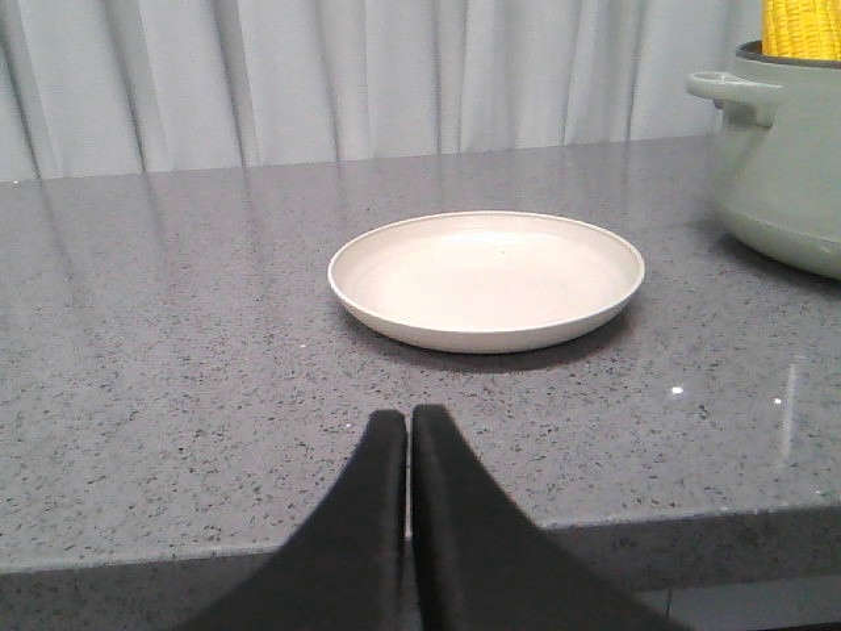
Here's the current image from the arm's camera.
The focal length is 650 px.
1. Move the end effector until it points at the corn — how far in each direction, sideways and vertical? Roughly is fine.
Go 27 cm right and 7 cm up.
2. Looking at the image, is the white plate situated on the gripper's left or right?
From what I can see, right.
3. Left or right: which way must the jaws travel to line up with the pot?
Right!
